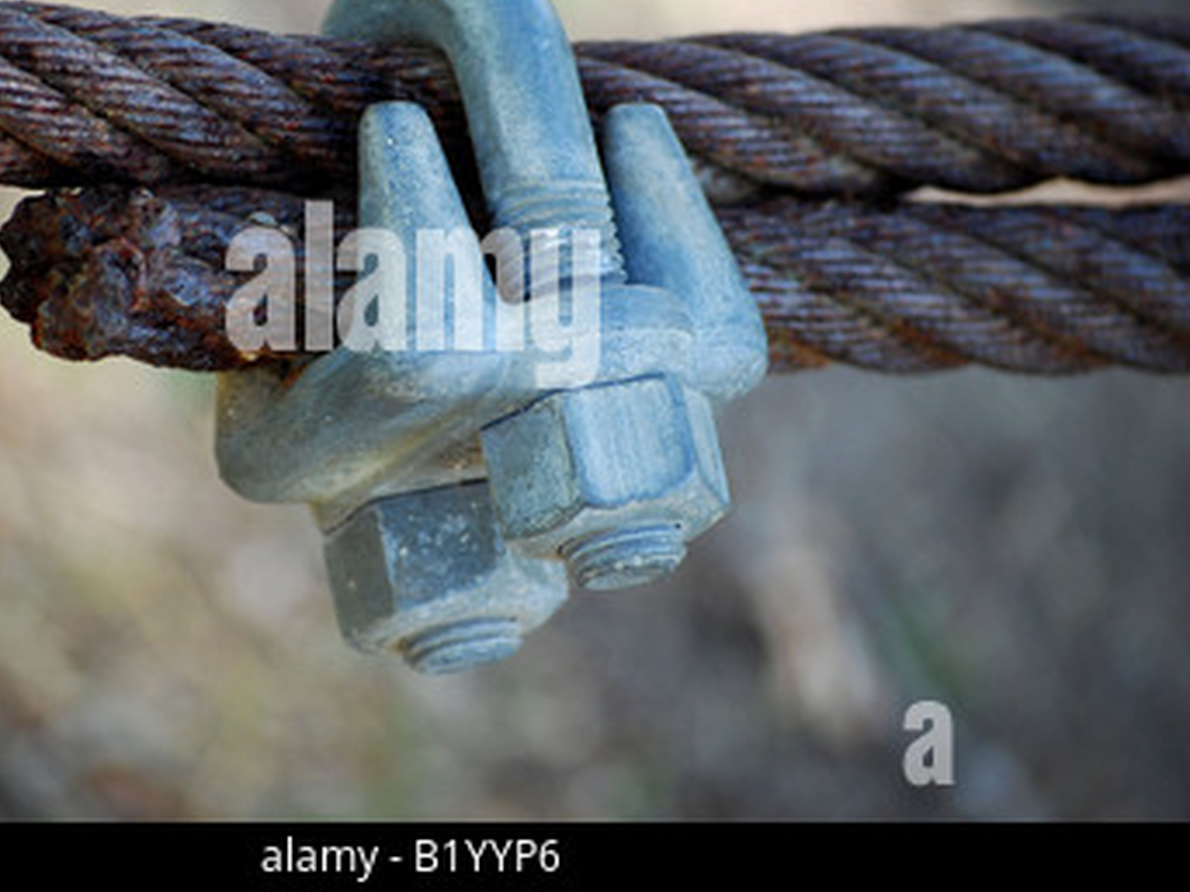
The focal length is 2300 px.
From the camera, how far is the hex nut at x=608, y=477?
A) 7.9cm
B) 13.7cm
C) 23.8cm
C

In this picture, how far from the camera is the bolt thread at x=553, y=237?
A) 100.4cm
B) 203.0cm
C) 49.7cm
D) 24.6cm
D

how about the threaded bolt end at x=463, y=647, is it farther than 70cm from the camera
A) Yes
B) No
B

